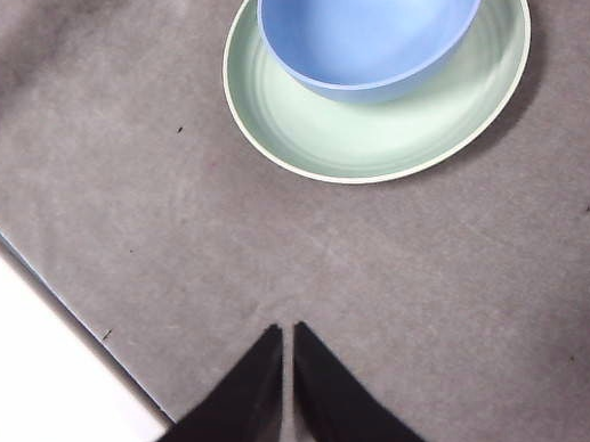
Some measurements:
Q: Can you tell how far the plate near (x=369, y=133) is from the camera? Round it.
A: 34 cm
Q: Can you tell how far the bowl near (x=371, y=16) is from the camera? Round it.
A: 36 cm
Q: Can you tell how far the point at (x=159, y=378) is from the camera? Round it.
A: 33 cm
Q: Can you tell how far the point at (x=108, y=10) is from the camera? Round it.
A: 44 cm
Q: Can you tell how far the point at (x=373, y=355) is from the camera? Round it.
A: 30 cm
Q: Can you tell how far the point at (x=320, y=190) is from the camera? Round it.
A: 34 cm
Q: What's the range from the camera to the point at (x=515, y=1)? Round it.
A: 32 cm
